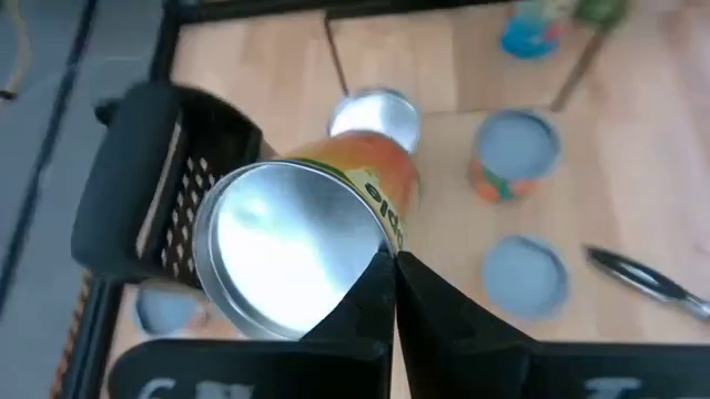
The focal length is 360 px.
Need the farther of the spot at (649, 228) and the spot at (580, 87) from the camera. spot at (580, 87)
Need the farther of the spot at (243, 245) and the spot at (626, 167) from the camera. spot at (626, 167)
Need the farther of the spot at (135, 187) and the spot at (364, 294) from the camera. spot at (135, 187)
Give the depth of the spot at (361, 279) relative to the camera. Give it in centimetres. 8.4
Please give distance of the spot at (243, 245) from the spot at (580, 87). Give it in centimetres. 42.9
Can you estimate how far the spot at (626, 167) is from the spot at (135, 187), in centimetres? 42.6
